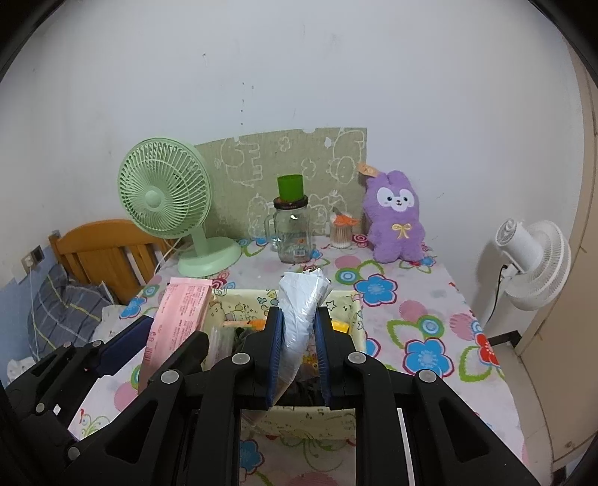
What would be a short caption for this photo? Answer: Robot gripper over a basket on a floral-covered table
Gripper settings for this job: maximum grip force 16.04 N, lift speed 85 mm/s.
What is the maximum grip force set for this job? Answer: The maximum grip force is set to 16.04 N.
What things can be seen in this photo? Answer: There are two fans, a glass jar mug, a plush toy, a basket of items, a pink packet and a wooden chair or headboard around a table with a floral cover.
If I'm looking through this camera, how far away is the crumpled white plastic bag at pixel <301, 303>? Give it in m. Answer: 0.116
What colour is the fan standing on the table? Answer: Light green
